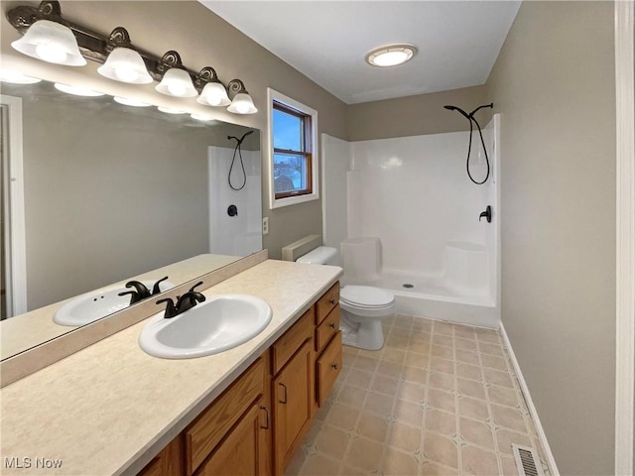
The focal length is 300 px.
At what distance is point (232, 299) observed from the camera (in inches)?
54.4

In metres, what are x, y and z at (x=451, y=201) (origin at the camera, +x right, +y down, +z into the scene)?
(1.55, -0.42, 3.44)

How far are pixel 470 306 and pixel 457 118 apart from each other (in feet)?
6.67

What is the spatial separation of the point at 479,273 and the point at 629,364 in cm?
255

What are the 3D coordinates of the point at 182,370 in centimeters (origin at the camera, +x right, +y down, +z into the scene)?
(-39, 38, 86)

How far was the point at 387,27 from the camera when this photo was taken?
1.92 meters

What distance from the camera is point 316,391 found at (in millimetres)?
1525

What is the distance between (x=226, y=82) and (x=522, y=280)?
2177mm

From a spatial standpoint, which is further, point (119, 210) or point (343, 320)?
point (343, 320)

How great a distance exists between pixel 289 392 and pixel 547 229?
137 centimetres

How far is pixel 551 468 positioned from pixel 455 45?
261 cm

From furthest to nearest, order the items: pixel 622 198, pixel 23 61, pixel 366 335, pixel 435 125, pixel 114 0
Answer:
pixel 435 125 → pixel 366 335 → pixel 114 0 → pixel 23 61 → pixel 622 198

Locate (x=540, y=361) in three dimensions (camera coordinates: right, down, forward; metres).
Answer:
(1.15, 0.64, 1.54)

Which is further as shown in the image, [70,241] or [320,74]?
[320,74]

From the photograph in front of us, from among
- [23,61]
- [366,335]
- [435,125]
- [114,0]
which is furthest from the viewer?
[435,125]

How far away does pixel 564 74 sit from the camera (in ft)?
3.76

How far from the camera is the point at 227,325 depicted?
1.37m

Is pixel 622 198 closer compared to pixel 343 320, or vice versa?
pixel 622 198

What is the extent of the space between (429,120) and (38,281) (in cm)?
360

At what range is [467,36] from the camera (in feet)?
6.84

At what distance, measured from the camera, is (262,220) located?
2.12 metres

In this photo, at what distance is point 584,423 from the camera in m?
1.05

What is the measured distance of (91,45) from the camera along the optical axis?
3.60 ft
